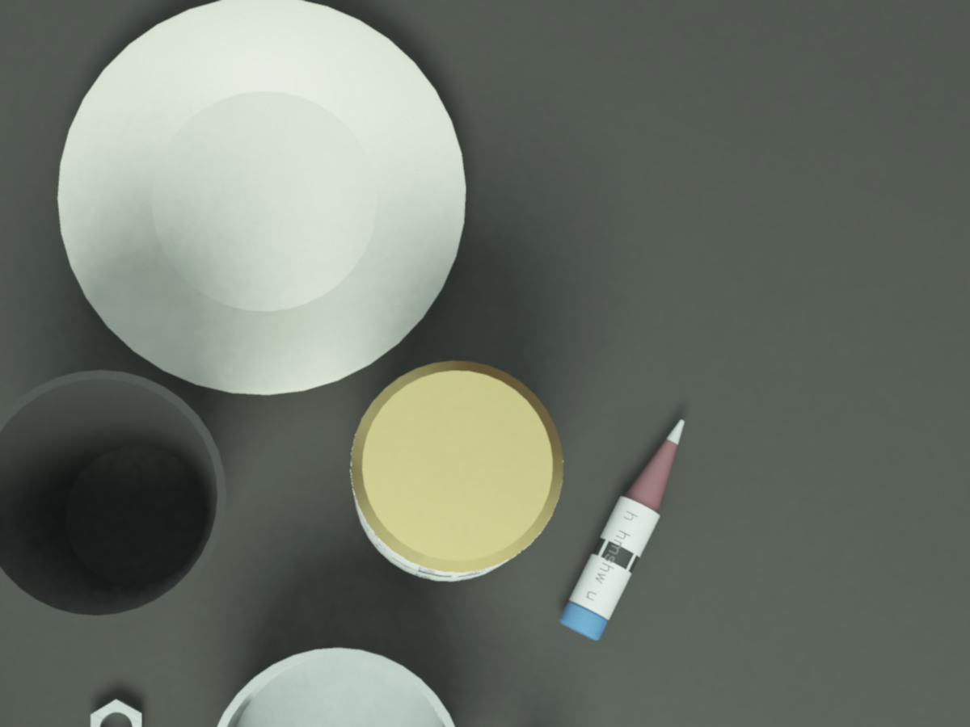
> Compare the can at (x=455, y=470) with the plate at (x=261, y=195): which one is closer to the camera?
The can.
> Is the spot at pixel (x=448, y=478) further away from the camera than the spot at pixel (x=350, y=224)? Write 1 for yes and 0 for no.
0
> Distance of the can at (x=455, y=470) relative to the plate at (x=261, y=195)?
About 17.6 cm.
